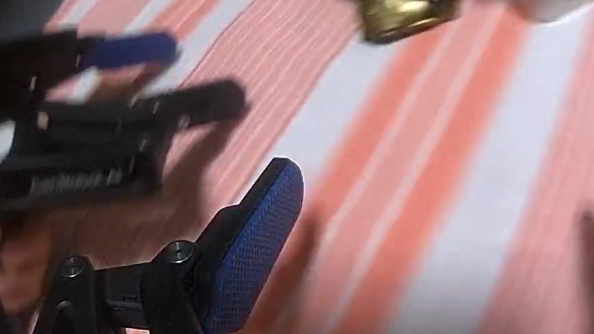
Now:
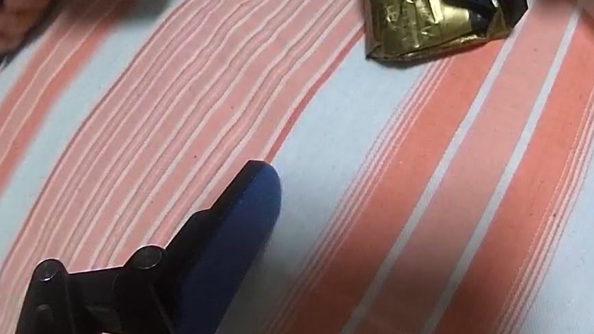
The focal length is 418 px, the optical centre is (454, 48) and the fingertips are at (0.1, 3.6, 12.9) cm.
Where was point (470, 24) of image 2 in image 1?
[426, 11]
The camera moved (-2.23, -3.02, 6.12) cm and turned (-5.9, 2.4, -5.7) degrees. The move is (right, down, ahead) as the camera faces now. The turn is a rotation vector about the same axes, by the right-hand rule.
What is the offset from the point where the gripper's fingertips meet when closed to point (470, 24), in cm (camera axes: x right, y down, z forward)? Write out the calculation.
Match in image 1: (426, 11)
Lens distortion: small
With the camera's turn undone = (426, 11) rotated by (5.9, -2.4, 5.7) degrees = (414, -37)
Shift in y = -37 − 24 = -61 px
Pixels from centre = -37 − 48 = -85 px
Depth = (focal length × move down − pixels from centre × move ahead) ÷ shift = (418 × (-3.02) − (-85) × 6.12) ÷ (-61) = (-1262.36 − (-520.2)) ÷ (-61) = -742.16 ÷ (-61) = 12.2 cm
Right of the camera = (x − centre x) × depth ÷ focal length = (470 − 454) × 12.2 ÷ 418 = 0.5 cm
Down from the camera = (y − centre y) × depth ÷ focal length = (24 − 48) × 12.2 ÷ 418 = -0.7 cm
From the fingertips = (right, down, depth) − fingertips = (0.5, -0.7, 12.2) − (0.1, 3.6, 12.9) = (0.4, -4.3, -0.7) cm
Would the fingertips close on that exact spot? no
